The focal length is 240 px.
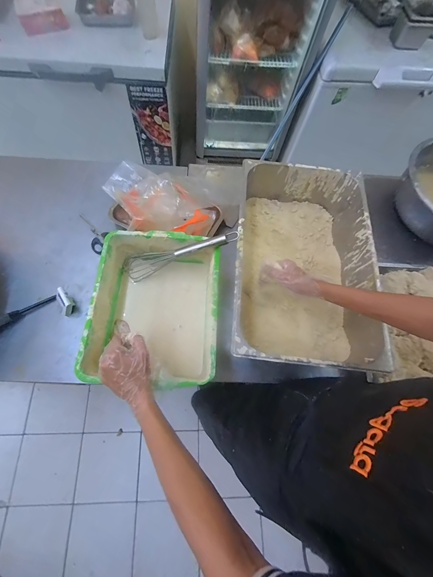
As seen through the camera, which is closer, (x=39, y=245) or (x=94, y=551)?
(x=39, y=245)

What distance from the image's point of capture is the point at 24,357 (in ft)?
1.81

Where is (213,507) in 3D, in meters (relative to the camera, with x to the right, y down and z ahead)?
(-0.005, 0.253, 0.265)

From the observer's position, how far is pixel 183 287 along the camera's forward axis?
0.60 m

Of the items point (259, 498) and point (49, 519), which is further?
point (49, 519)

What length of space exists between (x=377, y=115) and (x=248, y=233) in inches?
40.43

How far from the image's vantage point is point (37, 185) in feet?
2.31

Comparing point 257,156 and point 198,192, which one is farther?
point 257,156

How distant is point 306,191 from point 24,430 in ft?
5.08

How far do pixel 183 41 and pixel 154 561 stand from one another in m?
2.55

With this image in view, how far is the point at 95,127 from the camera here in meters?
1.18

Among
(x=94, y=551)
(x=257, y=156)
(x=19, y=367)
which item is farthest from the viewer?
(x=257, y=156)

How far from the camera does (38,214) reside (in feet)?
2.22

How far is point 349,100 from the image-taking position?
1.12 metres

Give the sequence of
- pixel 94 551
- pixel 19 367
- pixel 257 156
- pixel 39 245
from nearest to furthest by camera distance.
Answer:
pixel 19 367 → pixel 39 245 → pixel 94 551 → pixel 257 156

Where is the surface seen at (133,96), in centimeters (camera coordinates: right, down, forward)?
(-37.3, -84.7, 106.5)

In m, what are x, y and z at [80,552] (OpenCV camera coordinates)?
(-0.589, 1.147, 0.960)

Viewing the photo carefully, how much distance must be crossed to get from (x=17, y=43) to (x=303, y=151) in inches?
54.75

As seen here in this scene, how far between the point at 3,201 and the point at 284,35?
4.388 ft

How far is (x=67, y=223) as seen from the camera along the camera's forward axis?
2.230 ft

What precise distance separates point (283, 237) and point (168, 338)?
0.43 metres

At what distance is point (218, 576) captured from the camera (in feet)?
0.71

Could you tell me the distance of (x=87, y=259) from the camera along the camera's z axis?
65.0cm
